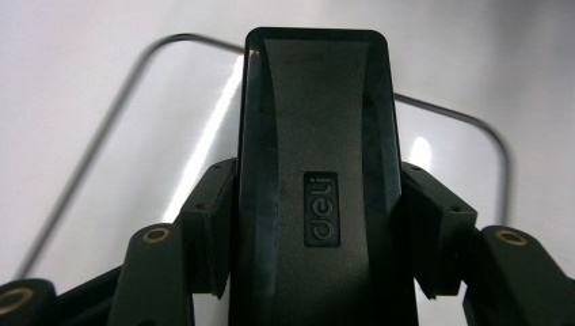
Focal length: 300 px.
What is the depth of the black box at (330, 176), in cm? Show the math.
Physical span: about 4.4 cm
Opposite edges: (239, 176), (399, 176)
Span in pixels = 399 - 239 = 160 px
Distance from the camera = focal length * physical span / span in pixels = 300 * 4.4 / 160 = 8.2 cm
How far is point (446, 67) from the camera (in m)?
0.14
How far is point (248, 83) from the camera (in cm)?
8.8
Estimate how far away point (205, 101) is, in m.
0.13
